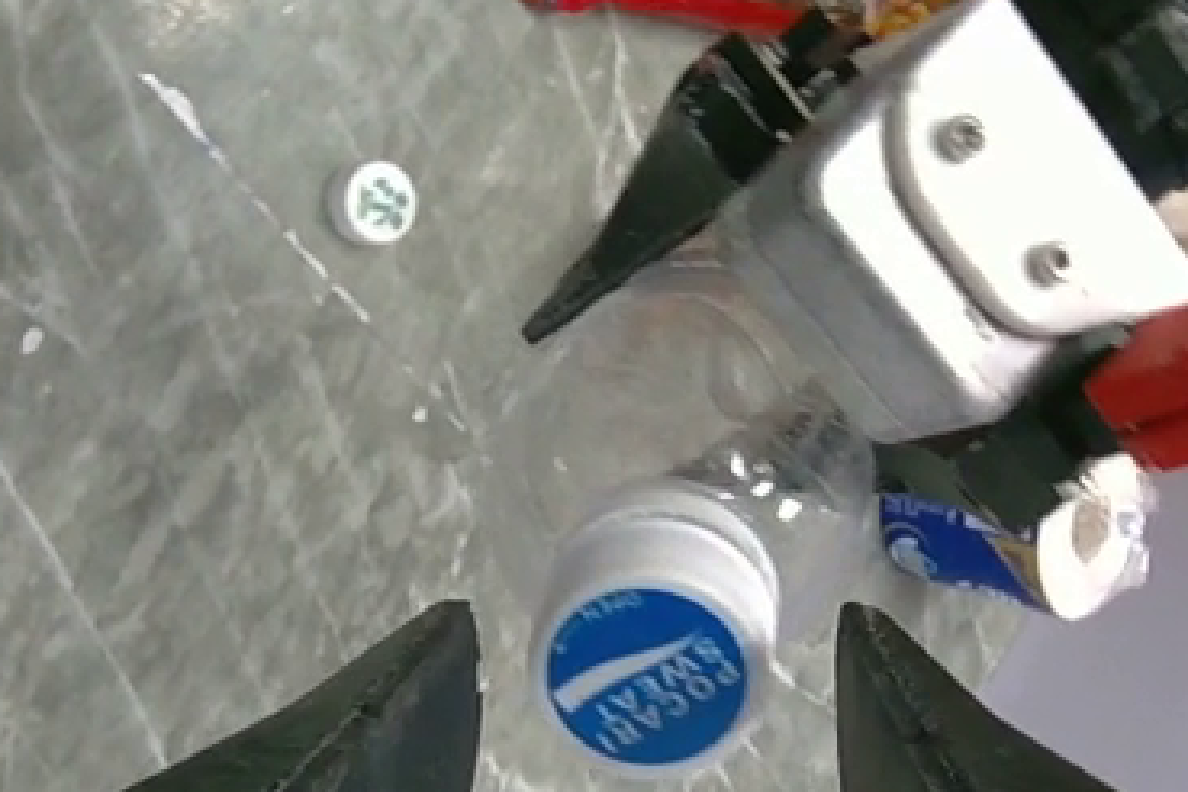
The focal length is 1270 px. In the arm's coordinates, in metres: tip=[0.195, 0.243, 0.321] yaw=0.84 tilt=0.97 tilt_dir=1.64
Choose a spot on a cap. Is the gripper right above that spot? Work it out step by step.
Cap: at (661, 597)
Where the gripper would land: (651, 635)
Gap right in the picture: about 0.000 m
Gap up in the picture: about 0.006 m
Picture right, in the arm's axes = (cos(yaw), sin(yaw)) = (cos(0.84), sin(0.84)) = (0.667, 0.745)
Picture up, in the arm's axes = (-sin(yaw), cos(yaw)) = (-0.745, 0.667)
Move = gap right * picture right + gap up * picture up = 0.000 * (0.667, 0.745) + 0.006 * (-0.745, 0.667) = (-0.004, 0.004) m
New position = tip + move = (0.195, 0.243) + (-0.004, 0.004) = (0.191, 0.247) m
Distance to move = sqrt((-0.004)^2 + 0.004^2) = 0.006 m
Lined up (within 0.02 m)? 0.006 < 0.02, so yes
